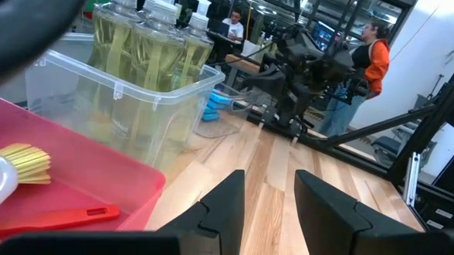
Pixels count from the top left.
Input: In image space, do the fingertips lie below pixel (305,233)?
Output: No.
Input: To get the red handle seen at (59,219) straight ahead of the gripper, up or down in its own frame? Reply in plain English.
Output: To aim directly at the red handle seen at (59,219), the end effector must shift, in its own frame, down.
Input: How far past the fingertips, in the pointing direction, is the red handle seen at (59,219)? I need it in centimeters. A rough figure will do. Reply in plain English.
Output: The remaining forward travel before the fingers are even with the red handle seen at (59,219) is 11 cm.
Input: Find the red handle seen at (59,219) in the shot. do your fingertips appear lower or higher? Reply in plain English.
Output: The fingertips are higher in the shot.
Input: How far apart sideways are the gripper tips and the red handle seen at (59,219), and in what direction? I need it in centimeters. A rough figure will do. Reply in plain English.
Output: The sideways correction needed to align the end effector with the red handle seen at (59,219) is 20 cm to the left.
